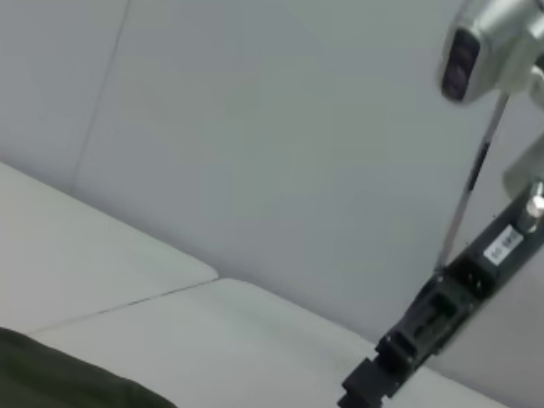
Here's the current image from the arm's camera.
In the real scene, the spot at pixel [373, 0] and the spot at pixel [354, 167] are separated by 150 mm, point to point.
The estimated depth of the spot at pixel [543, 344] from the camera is 881 mm.
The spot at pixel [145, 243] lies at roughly 967 mm from the camera.
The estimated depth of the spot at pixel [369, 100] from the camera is 918 mm.
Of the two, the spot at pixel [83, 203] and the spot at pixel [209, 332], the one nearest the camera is the spot at pixel [209, 332].
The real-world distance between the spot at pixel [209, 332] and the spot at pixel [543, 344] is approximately 284 mm.
